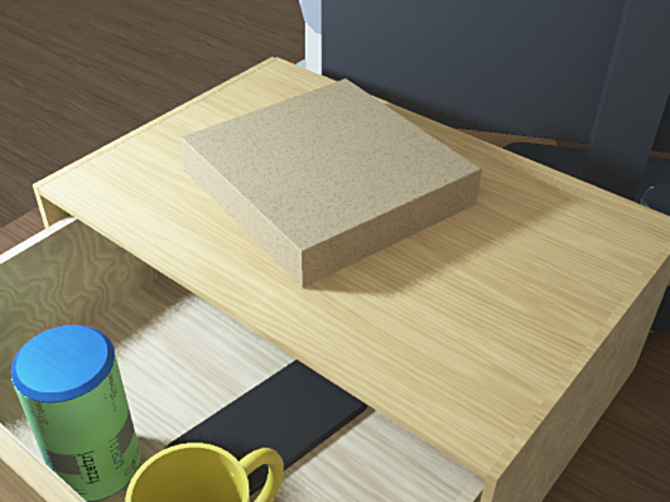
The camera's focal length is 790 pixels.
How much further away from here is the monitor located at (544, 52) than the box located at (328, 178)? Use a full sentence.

The monitor located at (544, 52) is farther from the camera than the box located at (328, 178) by 7.8 inches.

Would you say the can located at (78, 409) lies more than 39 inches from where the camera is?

No

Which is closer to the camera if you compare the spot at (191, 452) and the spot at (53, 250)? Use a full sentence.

Comparing the spot at (191, 452) with the spot at (53, 250), the nearer to the camera is the spot at (191, 452).

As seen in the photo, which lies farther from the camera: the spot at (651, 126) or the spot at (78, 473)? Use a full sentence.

Of the spot at (651, 126) and the spot at (78, 473), the one sitting further away is the spot at (651, 126).

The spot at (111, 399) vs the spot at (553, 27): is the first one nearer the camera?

Yes

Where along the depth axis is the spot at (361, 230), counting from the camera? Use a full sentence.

From the lens, the spot at (361, 230) is about 21.0 inches away.

